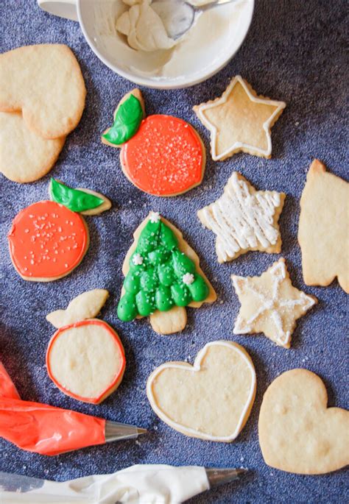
What's the range from the camera to the christmas tree cookie at pixel 161,277?
(A) 2.208 meters (B) 0.705 meters (C) 1.248 meters
(B)
How far is the surface at 314,46 from me, looking through this camera?
(A) 0.695 meters (B) 0.473 meters
(A)
How far does the star-shaped cookie at pixel 239,121 lie from the point of view of this shot?
(A) 0.317 meters (B) 0.696 meters (C) 0.144 meters (D) 0.066 meters
(B)
The plain heart-shaped cookie at pixel 205,392 — depth?
(A) 0.708 meters (B) 1.214 meters
(A)
Checking: how far is the apple cookie with orange outline at pixel 85,350 from my camera right now?
(A) 0.717 meters (B) 2.518 meters (C) 1.344 meters
(A)
Please determine how far apart the christmas tree cookie at pixel 161,277 and the plain heart-shaped cookie at pixel 205,392 are.
(A) 0.096 meters (B) 0.178 meters (C) 0.052 meters
(A)
Less than 1 meter from the camera: is that where the surface at 199,7 is?
(A) No (B) Yes
(B)
